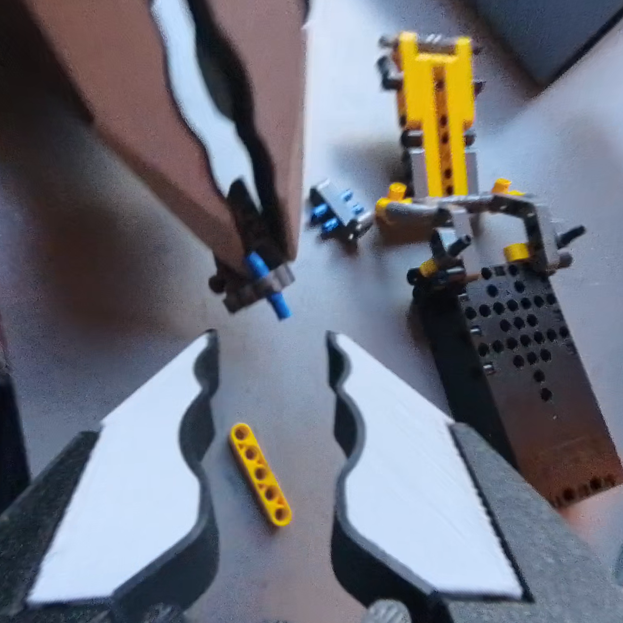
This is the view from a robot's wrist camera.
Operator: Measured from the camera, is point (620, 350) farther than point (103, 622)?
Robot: Yes.
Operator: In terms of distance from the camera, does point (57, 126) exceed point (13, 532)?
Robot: Yes.
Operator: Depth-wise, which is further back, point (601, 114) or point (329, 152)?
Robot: point (601, 114)
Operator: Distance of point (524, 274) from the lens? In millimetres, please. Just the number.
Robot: 209
